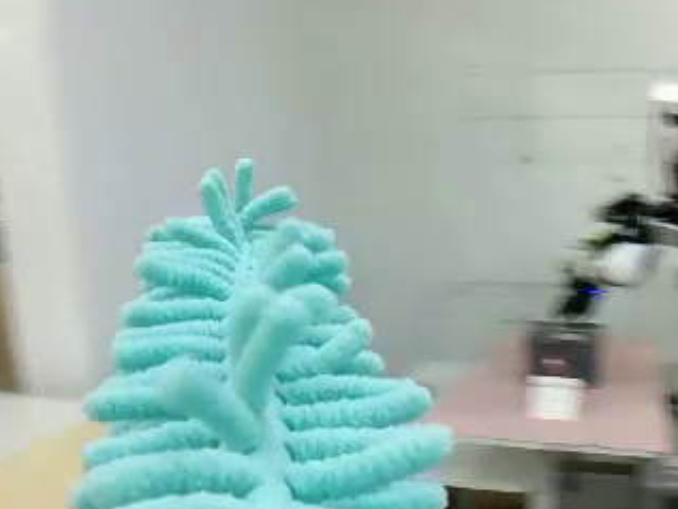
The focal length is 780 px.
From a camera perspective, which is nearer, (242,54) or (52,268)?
(52,268)

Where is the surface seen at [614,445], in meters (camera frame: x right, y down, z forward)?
(0.629, 0.406, 1.632)

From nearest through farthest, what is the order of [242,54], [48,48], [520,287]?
1. [48,48]
2. [242,54]
3. [520,287]

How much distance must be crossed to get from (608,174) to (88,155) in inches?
87.55

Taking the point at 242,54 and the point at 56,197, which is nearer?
the point at 56,197

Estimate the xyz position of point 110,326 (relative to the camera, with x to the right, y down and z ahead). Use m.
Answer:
(-0.626, 0.193, 2.057)

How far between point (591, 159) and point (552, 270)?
520 mm

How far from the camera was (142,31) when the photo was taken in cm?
228.6

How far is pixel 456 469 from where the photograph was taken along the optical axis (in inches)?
75.69

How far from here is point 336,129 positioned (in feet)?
11.746

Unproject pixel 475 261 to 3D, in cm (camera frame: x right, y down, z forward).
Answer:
(62.5, 2.6, 350.0)

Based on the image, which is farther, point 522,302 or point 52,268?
point 522,302

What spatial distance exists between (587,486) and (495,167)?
1863 mm

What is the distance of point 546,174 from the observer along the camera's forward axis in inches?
131.68

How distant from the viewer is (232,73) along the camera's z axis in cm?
283.8

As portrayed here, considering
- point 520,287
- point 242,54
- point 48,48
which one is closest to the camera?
point 48,48

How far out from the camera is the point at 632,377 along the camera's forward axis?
2.129 m

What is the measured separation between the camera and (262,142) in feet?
9.973

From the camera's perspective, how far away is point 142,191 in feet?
7.380

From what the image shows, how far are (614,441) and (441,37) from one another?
7.260 ft

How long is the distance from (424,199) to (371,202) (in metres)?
0.249

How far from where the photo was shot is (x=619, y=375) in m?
2.166

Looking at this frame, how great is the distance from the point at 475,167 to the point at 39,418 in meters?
2.304
